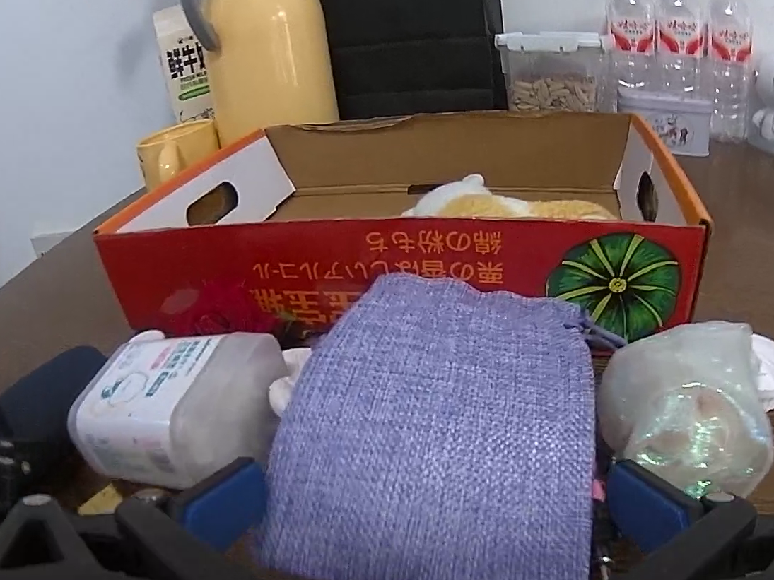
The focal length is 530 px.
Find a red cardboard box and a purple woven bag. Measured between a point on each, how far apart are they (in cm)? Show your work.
Red cardboard box: at (268, 235), depth ≈ 23.1 cm
Purple woven bag: at (430, 471), depth ≈ 14.2 cm
Gap across the image ≈ 11.3 cm
Depth gap = 23.1 − 14.2 = 8.9 cm
Total distance = √(gap across the image² + depth gap²) = √(11.3² + 8.9²) = 14.4 cm
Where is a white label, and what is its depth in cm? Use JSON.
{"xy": [124, 417], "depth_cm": 17.0}
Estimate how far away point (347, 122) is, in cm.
41.8
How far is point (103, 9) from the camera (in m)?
0.674
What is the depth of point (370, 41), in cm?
54.8
